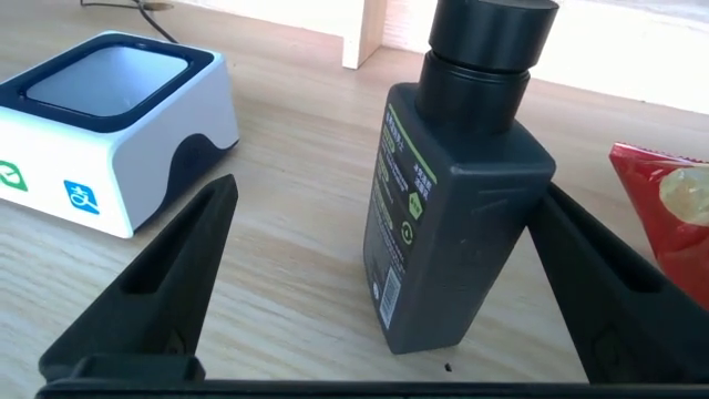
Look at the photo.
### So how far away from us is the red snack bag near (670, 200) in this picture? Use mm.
174

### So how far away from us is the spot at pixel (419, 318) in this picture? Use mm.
141

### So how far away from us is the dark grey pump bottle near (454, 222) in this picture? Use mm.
106

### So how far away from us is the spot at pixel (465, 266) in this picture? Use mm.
121

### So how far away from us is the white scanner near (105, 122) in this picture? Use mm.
173

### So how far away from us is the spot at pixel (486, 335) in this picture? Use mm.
170

